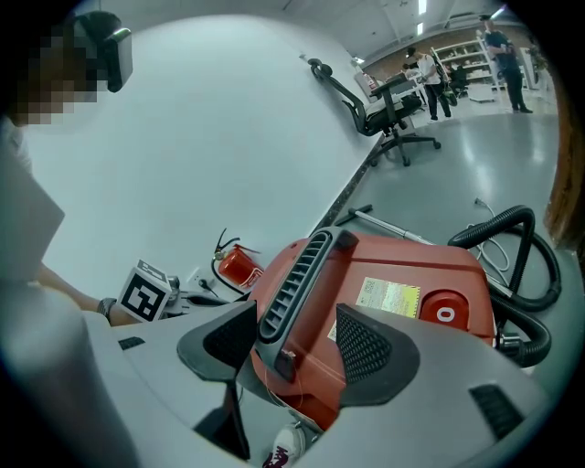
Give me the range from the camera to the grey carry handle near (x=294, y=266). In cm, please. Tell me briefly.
Maybe 11.2 centimetres.
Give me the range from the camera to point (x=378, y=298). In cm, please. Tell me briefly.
Maybe 9.5 centimetres.
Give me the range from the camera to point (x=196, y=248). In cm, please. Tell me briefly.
Maybe 52.0 centimetres.
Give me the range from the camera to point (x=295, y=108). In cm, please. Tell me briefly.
Maybe 74.9 centimetres.
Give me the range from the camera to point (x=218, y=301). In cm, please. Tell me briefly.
Maybe 24.5 centimetres.
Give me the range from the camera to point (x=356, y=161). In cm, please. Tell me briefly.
Maybe 115.3 centimetres.
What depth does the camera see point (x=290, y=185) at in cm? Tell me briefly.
76.4 centimetres from the camera.
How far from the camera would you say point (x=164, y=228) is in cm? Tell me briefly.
It's roughly 44.3 centimetres from the lens.
